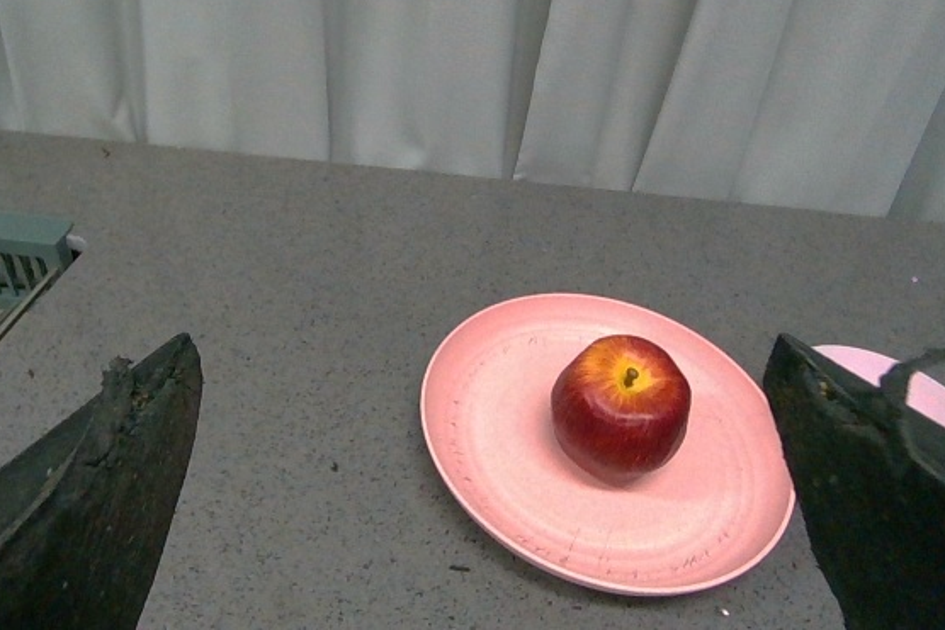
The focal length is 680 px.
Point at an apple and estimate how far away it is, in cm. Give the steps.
Location: (621, 399)
Edge pixels: (571, 459), (672, 358)
Apparent span = sqrt((672 - 571)^2 + (459 - 358)^2) = 143 px
Real span: about 8.4 cm
Depth = focal length * real span / apparent span = 680 * 8.4 / 143 = 39.9 cm
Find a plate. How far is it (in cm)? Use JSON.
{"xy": [699, 520], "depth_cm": 39.3}
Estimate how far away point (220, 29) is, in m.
0.685
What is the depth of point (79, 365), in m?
0.482
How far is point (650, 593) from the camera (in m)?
0.340
